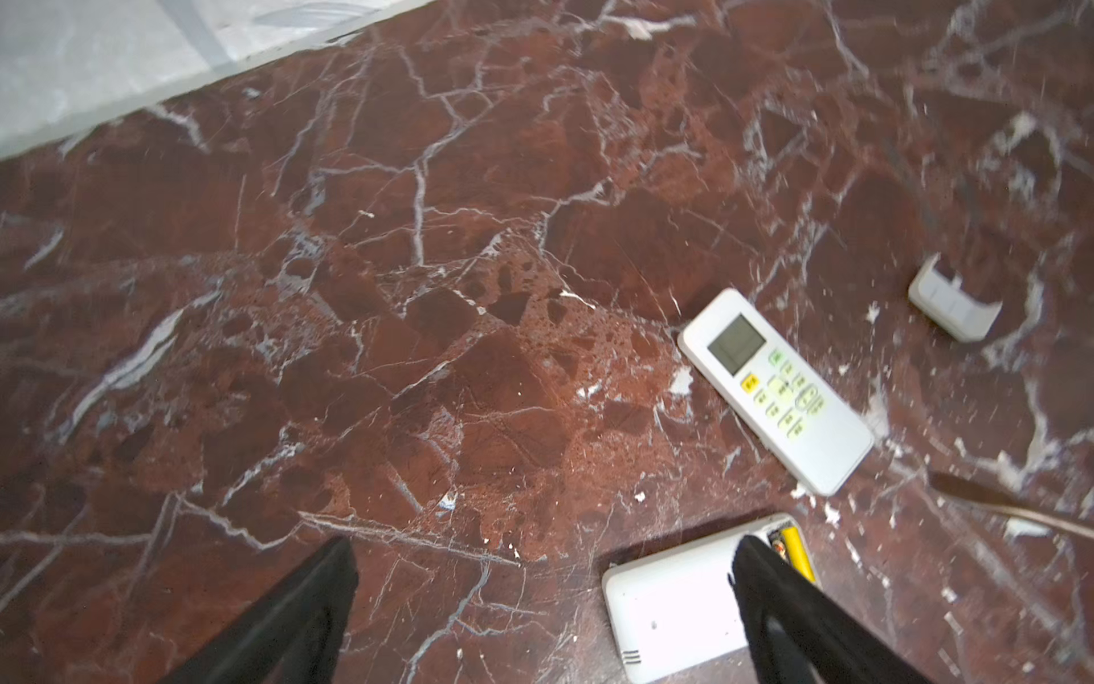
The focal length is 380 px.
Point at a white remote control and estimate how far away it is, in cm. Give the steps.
Position in the image: (776, 393)
Opposite edges: (746, 423), (807, 364)
Size in the image = √((807 − 746)² + (423 − 364)²) = 85 px
Physical size ≈ 5.7 cm
Distance from the camera = focal length × physical size ÷ size in the image = 380 × 5.7 ÷ 85 = 25.5 cm
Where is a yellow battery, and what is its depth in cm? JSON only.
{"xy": [795, 549], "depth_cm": 23.4}
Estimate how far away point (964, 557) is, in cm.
24.9
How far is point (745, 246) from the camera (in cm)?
29.5
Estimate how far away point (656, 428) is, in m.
0.261
